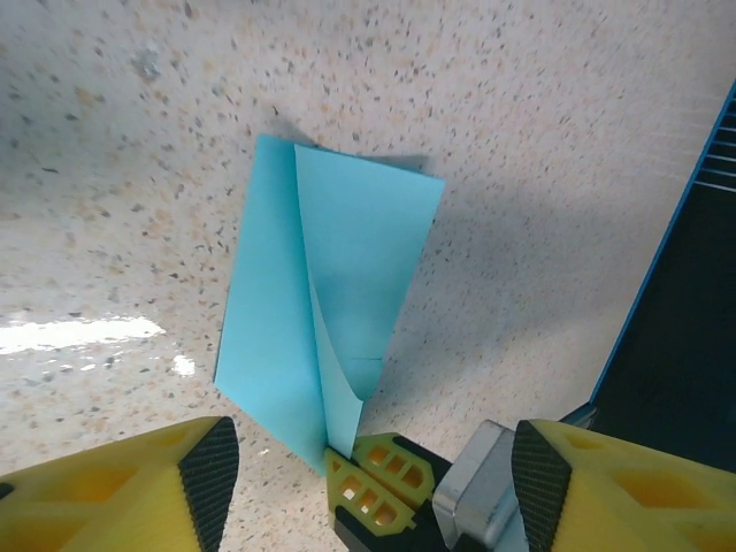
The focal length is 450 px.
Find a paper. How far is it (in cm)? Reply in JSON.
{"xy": [336, 224], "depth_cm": 19.1}
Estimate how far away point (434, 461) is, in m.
0.22
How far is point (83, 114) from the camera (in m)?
0.12
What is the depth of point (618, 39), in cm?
30.0
